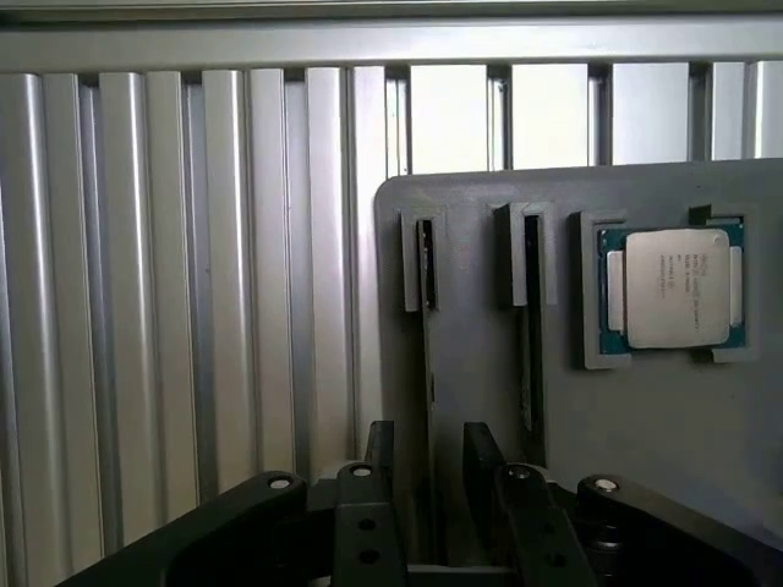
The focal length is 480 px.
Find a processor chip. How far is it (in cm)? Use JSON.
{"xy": [678, 269], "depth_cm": 17.0}
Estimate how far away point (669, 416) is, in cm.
18.7
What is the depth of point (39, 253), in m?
0.190
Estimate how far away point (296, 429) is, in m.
0.194
